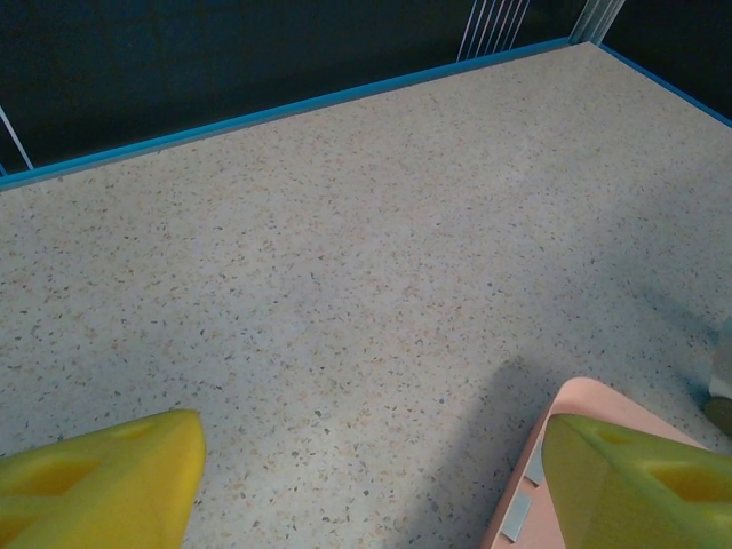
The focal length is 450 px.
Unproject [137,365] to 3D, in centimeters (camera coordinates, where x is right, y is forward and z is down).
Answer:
(-13.8, 26.7, 5.5)

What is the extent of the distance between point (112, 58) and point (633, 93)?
628 millimetres

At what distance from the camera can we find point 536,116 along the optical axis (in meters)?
0.524

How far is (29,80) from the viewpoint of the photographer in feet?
1.064

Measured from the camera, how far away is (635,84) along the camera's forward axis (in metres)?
0.624

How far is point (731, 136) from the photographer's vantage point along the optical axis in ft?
1.881

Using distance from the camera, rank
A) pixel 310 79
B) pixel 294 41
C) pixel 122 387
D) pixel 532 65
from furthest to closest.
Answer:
pixel 532 65 → pixel 310 79 → pixel 294 41 → pixel 122 387

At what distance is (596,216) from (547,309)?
0.140m

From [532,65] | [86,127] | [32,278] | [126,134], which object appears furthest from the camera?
[532,65]

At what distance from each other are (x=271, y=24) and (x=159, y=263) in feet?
0.811

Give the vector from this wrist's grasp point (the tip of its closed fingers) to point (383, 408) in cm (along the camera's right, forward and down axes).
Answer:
(1.0, 18.3, 4.9)

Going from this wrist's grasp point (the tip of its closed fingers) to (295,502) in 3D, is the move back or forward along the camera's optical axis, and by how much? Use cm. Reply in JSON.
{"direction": "forward", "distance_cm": 14.3}

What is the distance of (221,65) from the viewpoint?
40.5 centimetres

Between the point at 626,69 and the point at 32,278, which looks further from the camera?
the point at 626,69

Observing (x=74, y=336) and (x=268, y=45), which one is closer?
(x=74, y=336)

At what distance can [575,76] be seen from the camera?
608 mm

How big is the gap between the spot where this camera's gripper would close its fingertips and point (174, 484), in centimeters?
3.9

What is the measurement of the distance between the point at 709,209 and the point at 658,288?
0.163 metres

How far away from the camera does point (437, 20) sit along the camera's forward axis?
0.523 meters

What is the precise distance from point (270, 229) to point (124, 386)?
5.94 inches

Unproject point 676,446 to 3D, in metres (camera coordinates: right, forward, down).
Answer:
(0.052, 0.073, 0.029)

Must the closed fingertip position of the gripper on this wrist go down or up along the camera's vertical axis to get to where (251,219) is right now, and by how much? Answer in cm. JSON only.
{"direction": "up", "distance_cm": 7.8}

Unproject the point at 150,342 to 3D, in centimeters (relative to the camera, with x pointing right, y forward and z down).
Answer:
(-13.5, 27.7, 4.3)

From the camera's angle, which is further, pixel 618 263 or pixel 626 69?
pixel 626 69

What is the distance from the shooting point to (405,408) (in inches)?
10.95

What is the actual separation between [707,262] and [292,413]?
404 millimetres

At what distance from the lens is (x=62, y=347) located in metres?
0.266
